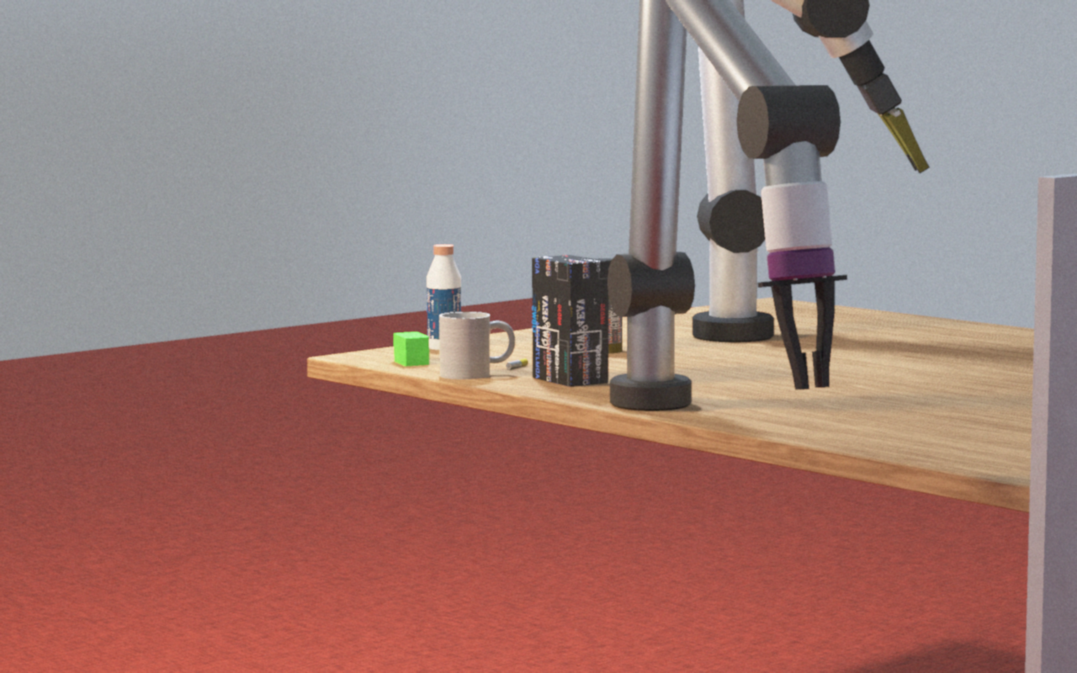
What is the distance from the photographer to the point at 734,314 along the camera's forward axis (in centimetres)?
354.8

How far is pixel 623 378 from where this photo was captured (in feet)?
9.767

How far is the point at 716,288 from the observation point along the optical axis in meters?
3.556

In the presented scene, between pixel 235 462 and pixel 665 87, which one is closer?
pixel 665 87

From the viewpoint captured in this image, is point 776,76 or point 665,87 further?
point 665,87

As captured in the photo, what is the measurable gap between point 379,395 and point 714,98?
3809 mm

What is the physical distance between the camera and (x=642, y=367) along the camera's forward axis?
294.7 cm

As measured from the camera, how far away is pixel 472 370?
10.473 ft

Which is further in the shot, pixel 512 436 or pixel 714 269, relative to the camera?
pixel 512 436

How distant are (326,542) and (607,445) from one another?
133.4cm

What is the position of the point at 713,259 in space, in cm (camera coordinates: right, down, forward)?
(26.9, -11.9, 355.7)

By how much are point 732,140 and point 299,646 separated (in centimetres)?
144.4

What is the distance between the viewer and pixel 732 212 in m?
3.509

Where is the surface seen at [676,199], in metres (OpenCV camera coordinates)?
(0.174, -0.173, 2.917)

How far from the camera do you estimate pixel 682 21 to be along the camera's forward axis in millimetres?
2745

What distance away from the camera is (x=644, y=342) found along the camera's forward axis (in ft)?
9.650

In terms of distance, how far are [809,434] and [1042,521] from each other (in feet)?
1.295

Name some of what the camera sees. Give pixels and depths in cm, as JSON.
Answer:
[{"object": "mug", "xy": [469, 345], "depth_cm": 318.6}, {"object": "block", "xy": [411, 349], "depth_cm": 330.9}]
